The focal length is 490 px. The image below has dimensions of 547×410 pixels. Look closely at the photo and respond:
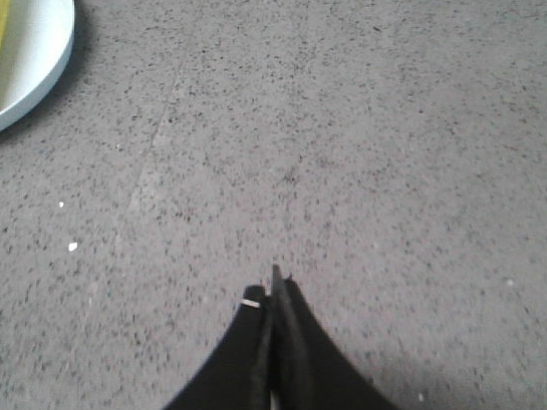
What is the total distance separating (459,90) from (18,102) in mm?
261

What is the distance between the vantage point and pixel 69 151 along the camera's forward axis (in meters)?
0.29

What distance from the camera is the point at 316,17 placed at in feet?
1.12

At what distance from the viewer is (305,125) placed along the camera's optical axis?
11.60 inches

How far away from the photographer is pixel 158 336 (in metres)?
0.23

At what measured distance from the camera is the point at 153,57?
324 mm

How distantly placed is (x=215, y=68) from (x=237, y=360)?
0.869ft

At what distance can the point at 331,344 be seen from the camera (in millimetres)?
87

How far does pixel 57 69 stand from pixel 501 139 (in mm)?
268

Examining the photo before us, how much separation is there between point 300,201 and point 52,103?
16.8 cm

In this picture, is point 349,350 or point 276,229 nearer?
point 349,350

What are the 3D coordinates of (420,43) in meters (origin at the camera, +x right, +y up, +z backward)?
(0.097, 0.107, -0.327)

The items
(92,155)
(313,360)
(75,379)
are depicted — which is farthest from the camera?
(92,155)

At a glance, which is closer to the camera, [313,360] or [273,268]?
[313,360]

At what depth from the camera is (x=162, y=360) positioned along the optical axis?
0.753ft

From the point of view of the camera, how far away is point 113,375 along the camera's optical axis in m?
0.23

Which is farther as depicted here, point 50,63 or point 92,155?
point 50,63

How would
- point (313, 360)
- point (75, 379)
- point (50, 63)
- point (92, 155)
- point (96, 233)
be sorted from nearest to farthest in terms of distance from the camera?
point (313, 360), point (75, 379), point (96, 233), point (92, 155), point (50, 63)

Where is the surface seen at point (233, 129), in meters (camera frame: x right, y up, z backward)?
(-0.024, 0.045, -0.293)

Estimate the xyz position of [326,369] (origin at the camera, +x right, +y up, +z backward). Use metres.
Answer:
(0.008, -0.026, -0.079)

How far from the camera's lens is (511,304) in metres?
0.24

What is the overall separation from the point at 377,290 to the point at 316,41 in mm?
175
